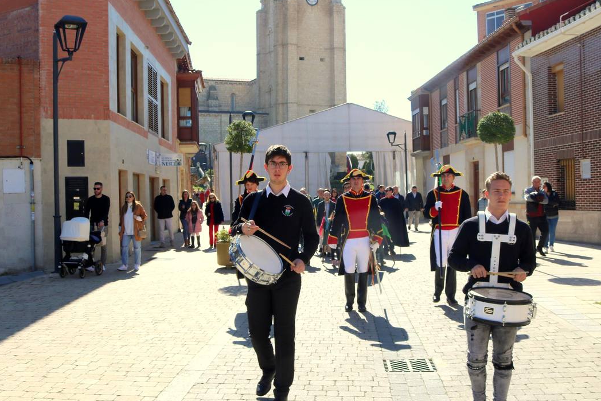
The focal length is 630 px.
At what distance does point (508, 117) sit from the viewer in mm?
20657

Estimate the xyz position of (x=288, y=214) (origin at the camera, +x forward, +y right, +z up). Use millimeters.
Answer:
(4683, -88, -103)

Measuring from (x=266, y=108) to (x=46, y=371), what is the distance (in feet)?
223

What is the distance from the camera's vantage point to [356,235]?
833 cm

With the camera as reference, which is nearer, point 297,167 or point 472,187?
point 472,187

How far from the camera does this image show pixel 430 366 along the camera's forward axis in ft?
18.3

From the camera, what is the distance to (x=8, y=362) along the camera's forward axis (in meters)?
5.77

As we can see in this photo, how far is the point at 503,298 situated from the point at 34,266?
1182cm

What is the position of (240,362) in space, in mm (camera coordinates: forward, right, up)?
(5750, -550, -1482)

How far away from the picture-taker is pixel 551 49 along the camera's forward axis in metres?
19.5

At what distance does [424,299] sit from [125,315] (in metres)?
4.16

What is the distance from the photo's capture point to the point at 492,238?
424cm

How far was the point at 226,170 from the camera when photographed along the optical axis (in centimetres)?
3820

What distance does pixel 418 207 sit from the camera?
23053 millimetres

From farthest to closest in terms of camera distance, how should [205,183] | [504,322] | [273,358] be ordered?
[205,183] → [273,358] → [504,322]

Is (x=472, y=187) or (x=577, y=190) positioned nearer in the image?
(x=577, y=190)

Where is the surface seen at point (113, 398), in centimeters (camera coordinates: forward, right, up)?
(472, -141, -149)

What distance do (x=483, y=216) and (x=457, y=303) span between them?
4567 millimetres

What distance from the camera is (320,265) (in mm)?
14446

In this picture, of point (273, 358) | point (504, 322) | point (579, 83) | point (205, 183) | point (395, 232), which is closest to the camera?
point (504, 322)

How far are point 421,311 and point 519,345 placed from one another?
212 centimetres

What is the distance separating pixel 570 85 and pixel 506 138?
287 cm

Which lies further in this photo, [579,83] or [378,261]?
[579,83]
